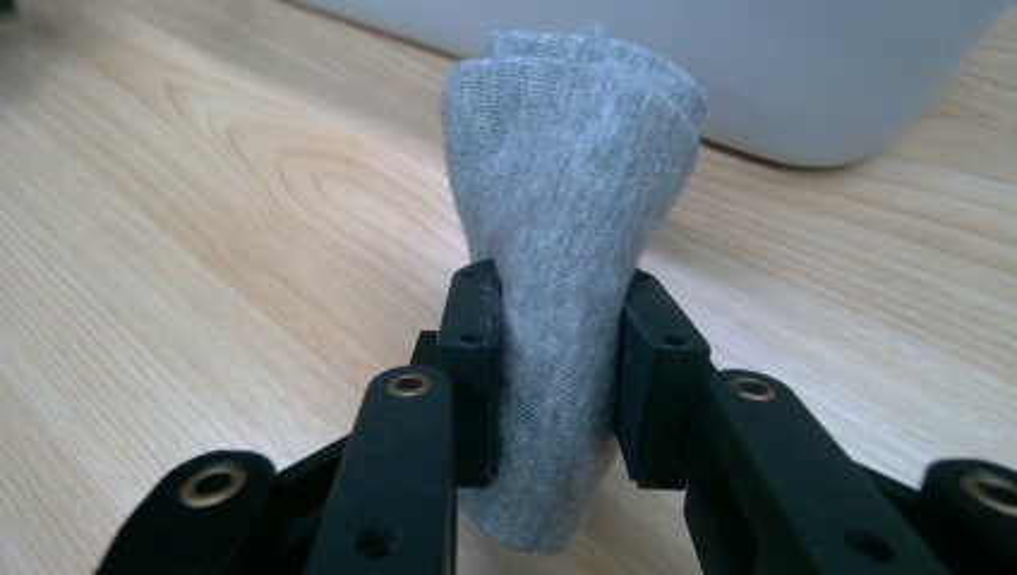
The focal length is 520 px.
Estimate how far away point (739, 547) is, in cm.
6.0
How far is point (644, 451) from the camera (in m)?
0.078
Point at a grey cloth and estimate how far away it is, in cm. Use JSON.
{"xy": [574, 113], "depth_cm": 8.0}
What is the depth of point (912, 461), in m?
0.117
